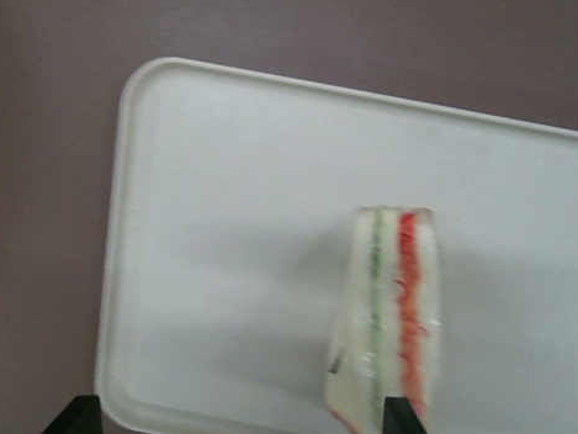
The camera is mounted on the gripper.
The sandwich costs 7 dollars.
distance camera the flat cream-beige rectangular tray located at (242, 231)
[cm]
32.6 cm
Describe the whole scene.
A pale, shallow tray with rounded corners lies on a brownish-grey surface. On it is what looks like a sandwich with white bread and green and red layers, slightly blurred. Two dark gripper tips show at the bottom edge of the photo.
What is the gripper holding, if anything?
Nothing is gripped
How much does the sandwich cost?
7 dollars
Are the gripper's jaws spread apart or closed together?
Spread apart
